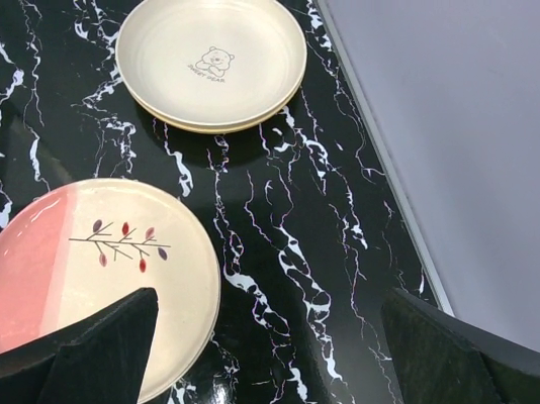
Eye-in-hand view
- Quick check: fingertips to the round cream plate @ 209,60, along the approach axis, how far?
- approximately 35.7 centimetres
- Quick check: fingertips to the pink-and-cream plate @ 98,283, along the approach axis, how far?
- approximately 12.7 centimetres
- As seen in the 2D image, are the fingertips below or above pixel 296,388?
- above
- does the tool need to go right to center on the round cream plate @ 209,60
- no
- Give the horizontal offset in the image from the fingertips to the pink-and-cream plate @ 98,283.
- 15.8 centimetres left
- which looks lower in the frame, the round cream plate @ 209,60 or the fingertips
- the fingertips
